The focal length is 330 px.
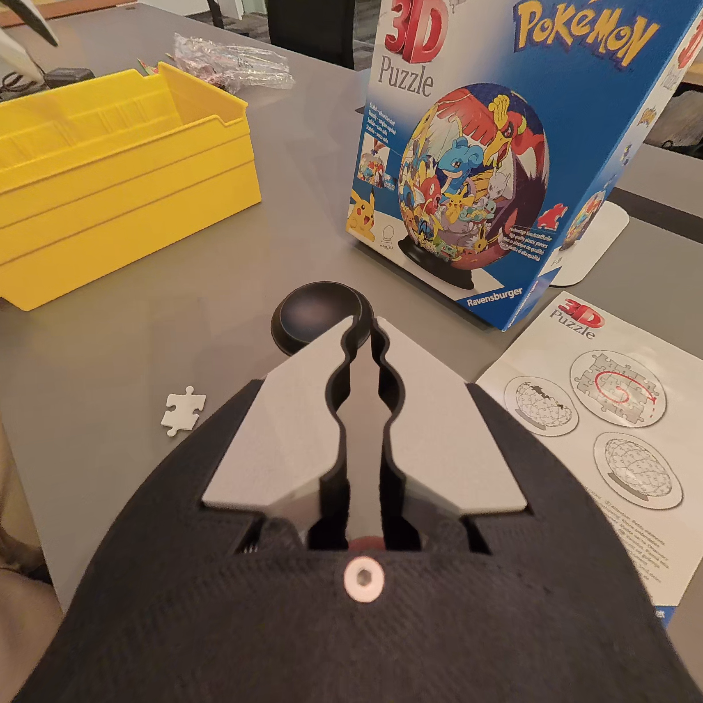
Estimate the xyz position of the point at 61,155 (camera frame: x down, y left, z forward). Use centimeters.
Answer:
(-23.8, 35.0, 41.5)

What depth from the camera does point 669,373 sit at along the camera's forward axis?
0.794ft

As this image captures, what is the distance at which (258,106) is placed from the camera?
23.86 inches

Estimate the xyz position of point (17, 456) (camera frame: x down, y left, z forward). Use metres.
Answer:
(0.074, 0.236, 0.243)

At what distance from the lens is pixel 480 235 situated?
0.803 feet

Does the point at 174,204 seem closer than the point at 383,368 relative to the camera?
No

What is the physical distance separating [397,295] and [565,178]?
0.500 ft

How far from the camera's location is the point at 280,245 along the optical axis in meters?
0.36

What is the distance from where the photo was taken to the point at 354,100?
596mm

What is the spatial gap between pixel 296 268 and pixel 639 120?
273 millimetres

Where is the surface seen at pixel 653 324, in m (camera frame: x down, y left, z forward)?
(-0.023, -0.255, 0.270)

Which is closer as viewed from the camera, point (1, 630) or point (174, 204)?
point (1, 630)

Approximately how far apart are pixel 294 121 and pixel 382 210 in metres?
0.38

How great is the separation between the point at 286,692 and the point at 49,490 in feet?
0.90

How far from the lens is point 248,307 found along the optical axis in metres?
0.31

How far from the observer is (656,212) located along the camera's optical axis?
14.00 inches

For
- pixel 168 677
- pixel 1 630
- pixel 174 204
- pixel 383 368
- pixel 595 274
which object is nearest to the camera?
pixel 168 677

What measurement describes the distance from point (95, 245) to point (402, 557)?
1.290 feet

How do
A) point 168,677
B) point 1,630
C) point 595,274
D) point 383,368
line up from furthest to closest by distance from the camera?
point 595,274 → point 1,630 → point 383,368 → point 168,677

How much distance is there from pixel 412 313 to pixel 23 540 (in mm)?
363

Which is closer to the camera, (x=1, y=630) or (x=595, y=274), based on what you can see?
(x=1, y=630)

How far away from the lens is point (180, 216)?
360 millimetres

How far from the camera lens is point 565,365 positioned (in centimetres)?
25.2
